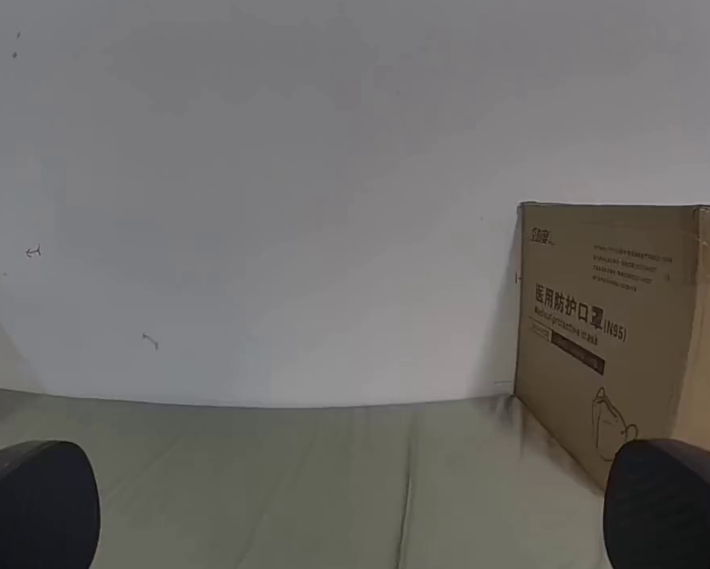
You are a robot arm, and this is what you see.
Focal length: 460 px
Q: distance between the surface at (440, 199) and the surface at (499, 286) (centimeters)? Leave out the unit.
26.4
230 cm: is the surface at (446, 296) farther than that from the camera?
No
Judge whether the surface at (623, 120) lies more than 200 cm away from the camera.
No
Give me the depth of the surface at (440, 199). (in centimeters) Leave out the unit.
105.6
